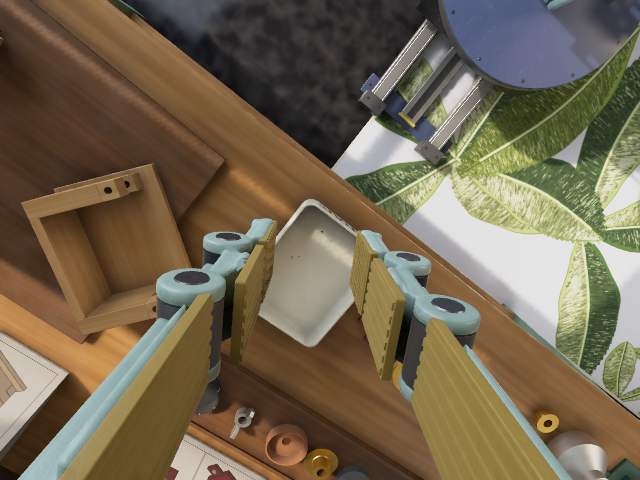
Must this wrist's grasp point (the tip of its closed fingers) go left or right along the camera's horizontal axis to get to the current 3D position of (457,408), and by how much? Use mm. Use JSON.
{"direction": "right", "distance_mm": 37}

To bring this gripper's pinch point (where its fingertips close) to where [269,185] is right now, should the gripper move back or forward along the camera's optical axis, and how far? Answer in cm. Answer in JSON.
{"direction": "forward", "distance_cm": 25.9}

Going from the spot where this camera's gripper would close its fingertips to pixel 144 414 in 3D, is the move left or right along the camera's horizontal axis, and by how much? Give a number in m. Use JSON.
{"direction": "left", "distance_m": 0.030}

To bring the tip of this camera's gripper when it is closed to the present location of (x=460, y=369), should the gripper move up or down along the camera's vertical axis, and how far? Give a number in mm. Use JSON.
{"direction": "down", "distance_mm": 18}

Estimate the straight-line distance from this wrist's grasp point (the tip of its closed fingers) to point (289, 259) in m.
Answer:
0.284

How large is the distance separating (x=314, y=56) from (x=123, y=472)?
121.3 cm

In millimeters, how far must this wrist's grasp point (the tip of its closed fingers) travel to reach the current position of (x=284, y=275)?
292

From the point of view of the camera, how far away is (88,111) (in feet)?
1.375

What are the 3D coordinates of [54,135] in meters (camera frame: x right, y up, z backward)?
(-0.286, 0.112, -0.424)

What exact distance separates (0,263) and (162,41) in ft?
2.558

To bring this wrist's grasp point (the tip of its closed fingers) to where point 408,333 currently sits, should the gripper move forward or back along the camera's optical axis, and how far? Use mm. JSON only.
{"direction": "back", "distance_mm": 55}

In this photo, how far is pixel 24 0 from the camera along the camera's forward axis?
388 millimetres

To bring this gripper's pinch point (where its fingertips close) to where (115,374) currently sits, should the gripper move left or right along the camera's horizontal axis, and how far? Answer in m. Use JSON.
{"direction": "left", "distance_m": 0.044}

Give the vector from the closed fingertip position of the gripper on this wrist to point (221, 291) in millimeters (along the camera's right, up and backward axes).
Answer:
(-28, -2, 77)

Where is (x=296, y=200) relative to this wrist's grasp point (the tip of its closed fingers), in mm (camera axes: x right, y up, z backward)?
(-25, 60, -266)

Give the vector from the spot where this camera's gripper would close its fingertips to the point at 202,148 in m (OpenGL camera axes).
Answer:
(-0.127, 0.115, -0.235)

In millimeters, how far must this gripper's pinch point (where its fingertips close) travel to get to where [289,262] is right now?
285

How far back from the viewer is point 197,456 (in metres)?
0.539

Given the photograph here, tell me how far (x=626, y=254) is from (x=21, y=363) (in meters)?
1.661

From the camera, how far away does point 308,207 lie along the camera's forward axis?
0.464 metres
